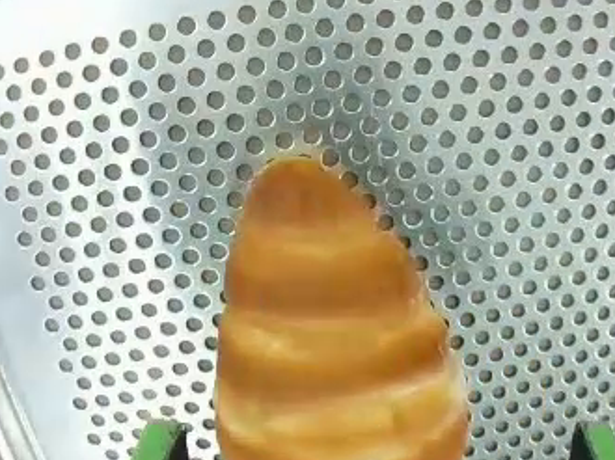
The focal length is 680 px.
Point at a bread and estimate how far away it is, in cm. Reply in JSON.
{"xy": [343, 416], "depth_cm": 15.7}
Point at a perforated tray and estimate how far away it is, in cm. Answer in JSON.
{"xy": [561, 71], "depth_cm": 18.0}
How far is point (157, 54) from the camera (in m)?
0.167
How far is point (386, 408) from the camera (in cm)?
16.0
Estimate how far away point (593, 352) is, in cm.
21.0
